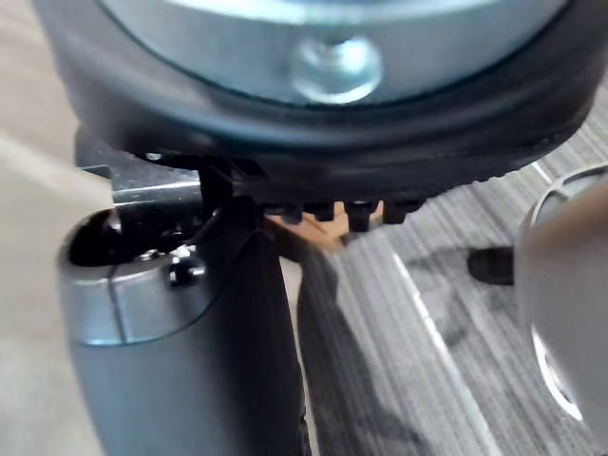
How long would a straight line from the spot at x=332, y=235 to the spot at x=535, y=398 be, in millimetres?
506
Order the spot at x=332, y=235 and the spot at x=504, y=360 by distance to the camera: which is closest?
spot at x=504, y=360
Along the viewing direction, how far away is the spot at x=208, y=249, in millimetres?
54
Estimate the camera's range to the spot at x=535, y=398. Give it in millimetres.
522
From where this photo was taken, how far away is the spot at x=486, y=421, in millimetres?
545
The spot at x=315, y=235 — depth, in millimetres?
727
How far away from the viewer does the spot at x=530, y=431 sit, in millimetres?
518
